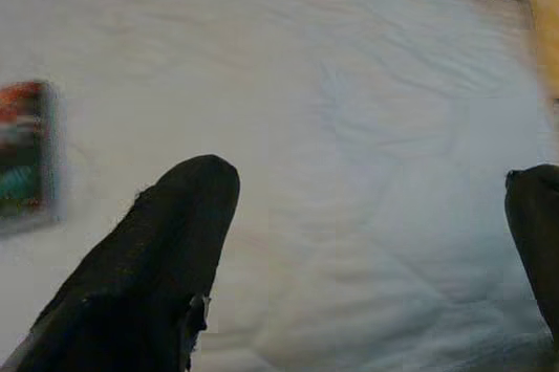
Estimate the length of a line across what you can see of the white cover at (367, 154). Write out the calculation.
Actual size: about 44.7 cm
Endpoints: (59, 154), (557, 154)
Apparent size = 557 - 59 = 498 px
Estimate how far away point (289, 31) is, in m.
0.56
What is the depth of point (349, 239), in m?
0.33
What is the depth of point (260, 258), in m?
0.32
